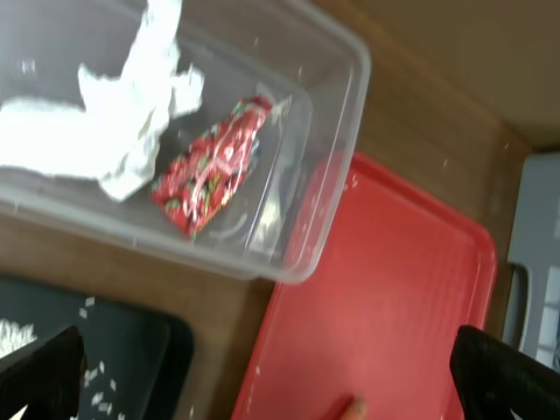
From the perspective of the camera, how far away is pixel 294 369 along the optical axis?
0.362 metres

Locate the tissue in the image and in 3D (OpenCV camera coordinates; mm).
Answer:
[119, 117], at (-106, -61, 248)

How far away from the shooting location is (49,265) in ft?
0.887

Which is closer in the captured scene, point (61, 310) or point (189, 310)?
point (61, 310)

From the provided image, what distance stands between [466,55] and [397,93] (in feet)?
0.292

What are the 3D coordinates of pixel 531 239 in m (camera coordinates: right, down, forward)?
(0.334, 0.039, 0.506)

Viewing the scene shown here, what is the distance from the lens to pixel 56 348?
0.082m

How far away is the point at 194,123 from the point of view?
0.317 meters

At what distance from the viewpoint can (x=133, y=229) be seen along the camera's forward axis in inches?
10.72

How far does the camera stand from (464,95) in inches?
19.48

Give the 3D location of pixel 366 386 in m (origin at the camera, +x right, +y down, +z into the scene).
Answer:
(0.092, 0.187, 0.401)

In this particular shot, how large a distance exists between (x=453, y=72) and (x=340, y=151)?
0.285 m

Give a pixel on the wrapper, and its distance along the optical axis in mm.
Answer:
[212, 175], 314 mm

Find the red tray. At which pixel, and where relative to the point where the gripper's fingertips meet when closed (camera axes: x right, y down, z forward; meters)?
[387,315], offset (0.122, 0.082, 0.323)

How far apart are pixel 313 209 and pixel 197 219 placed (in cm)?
9.5

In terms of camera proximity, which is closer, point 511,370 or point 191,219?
point 511,370

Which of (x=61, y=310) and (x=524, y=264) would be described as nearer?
(x=61, y=310)

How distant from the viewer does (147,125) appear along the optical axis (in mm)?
254

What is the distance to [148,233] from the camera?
10.61 inches

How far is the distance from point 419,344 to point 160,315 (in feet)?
0.982
